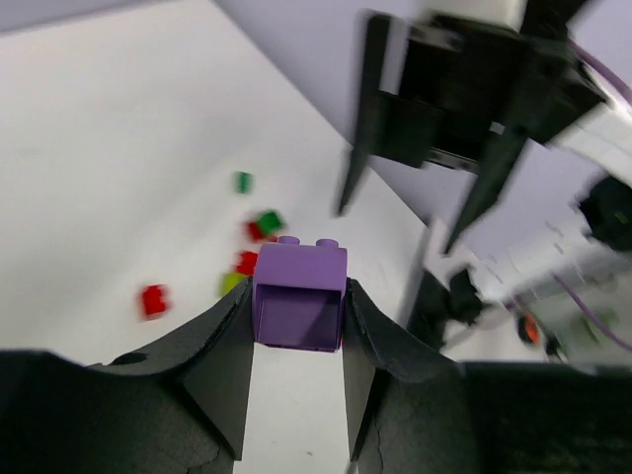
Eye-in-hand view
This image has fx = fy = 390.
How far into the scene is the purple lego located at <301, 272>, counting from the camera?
~13.5 centimeters.

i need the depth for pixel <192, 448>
~7.1 centimeters.

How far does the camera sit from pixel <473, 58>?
~23.0 centimeters.

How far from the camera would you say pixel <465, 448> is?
~3.5 centimeters.

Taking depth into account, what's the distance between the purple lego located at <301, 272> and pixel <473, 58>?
~18.2 centimeters.

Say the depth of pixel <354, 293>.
~12.4 centimeters.

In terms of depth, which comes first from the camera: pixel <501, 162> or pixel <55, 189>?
Pixel <501, 162>.

